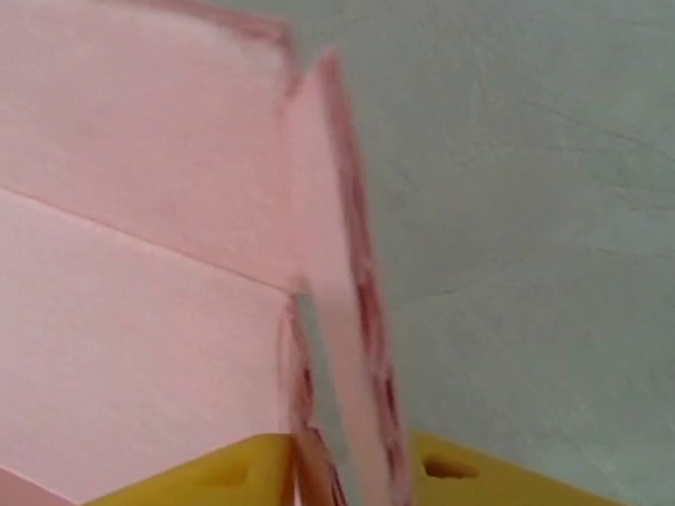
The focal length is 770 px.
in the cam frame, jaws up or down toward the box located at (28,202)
Up.
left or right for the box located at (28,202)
Left.
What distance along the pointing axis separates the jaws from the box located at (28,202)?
2cm.
